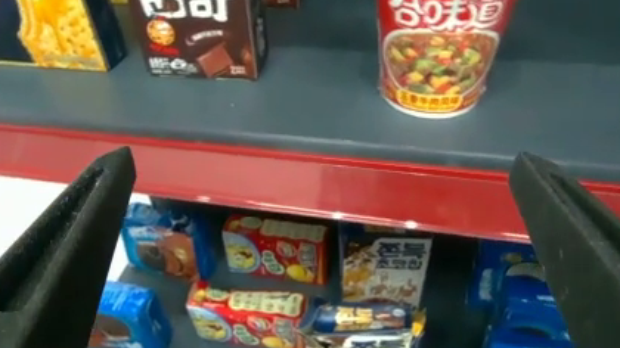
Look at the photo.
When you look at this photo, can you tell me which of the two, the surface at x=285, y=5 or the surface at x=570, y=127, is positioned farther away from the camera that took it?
the surface at x=285, y=5
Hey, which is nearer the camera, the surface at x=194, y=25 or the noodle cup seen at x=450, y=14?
the noodle cup seen at x=450, y=14
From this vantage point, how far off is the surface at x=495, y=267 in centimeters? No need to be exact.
63 centimetres
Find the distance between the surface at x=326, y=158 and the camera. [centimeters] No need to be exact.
31 centimetres
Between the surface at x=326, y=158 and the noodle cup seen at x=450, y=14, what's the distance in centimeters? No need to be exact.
11 centimetres
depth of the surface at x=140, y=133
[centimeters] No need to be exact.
34 centimetres
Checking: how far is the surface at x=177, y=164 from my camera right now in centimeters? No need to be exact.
33 centimetres
